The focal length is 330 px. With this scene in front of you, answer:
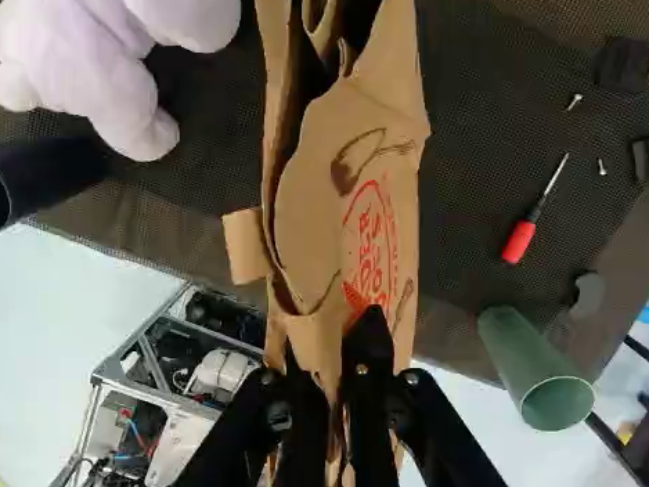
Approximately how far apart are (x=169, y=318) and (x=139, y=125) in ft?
2.189

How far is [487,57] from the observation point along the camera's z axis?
41.0 cm

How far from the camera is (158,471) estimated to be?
754mm

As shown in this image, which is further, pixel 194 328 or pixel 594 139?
pixel 194 328

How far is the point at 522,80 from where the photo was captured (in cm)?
41.7

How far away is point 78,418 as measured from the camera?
4.919 feet

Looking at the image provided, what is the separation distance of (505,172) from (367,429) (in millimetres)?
459

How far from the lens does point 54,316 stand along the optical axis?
1318mm

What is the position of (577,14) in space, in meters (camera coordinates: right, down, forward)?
(0.317, -0.287, 0.387)

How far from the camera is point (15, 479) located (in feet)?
5.338

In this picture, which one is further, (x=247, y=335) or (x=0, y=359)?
(x=0, y=359)

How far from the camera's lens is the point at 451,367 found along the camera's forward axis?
57.4 cm

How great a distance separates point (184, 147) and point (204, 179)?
1.94 inches

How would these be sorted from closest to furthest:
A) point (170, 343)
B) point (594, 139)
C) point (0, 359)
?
point (594, 139), point (170, 343), point (0, 359)

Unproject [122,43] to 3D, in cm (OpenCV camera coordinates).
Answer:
(-20.0, -19.8, 32.6)

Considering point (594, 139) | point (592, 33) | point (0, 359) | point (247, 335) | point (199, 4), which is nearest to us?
point (199, 4)

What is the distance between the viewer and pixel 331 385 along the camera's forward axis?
0.124 metres

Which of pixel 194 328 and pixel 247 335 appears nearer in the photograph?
pixel 194 328

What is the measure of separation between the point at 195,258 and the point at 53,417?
1581mm

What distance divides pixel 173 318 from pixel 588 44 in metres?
1.027

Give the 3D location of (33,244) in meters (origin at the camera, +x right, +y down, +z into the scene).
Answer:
(-1.048, 0.001, 1.217)

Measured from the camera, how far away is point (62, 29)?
0.293 meters

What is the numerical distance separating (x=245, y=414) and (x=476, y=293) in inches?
19.47
